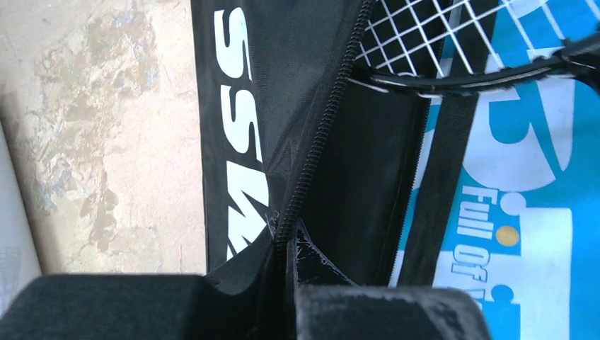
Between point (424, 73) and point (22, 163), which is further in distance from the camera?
point (22, 163)

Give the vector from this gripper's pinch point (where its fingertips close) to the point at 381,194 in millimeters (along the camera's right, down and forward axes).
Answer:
(56, -12, 43)

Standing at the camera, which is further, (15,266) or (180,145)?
(15,266)

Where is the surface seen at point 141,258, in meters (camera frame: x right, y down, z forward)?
(-0.142, 0.075, 0.264)

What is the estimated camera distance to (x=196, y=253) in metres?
0.25

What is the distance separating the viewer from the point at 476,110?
17.5 cm

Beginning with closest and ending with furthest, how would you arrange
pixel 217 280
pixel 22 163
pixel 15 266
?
pixel 217 280 → pixel 15 266 → pixel 22 163

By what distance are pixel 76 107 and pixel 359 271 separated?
291 millimetres

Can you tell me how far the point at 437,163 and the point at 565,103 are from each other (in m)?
0.07

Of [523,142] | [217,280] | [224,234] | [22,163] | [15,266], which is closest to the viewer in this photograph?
[217,280]

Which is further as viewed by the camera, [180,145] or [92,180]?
[92,180]

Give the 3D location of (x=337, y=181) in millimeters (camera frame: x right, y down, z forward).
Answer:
(21, 5, 194)

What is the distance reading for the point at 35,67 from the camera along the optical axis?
29.4cm

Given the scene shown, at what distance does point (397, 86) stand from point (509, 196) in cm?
9.0

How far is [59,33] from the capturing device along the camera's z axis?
284mm

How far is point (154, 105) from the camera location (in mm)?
255

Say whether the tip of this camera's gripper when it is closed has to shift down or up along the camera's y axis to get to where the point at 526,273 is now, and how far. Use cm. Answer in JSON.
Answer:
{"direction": "down", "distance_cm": 3.2}

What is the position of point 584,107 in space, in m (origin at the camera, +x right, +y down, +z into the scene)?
(0.149, -0.035, 0.160)

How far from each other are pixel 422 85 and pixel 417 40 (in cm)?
3.4

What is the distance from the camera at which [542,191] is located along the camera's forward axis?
16.7cm

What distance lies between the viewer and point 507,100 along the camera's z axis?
17.0 cm

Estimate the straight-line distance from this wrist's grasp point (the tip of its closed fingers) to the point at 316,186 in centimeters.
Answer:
5.2

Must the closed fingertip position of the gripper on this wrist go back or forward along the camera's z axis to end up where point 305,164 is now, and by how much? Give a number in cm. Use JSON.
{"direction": "back", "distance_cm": 3.6}

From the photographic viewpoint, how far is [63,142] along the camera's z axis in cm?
28.7

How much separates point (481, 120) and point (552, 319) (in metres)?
0.12

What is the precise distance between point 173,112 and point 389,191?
18.2 cm

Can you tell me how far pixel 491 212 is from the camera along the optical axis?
0.17 meters
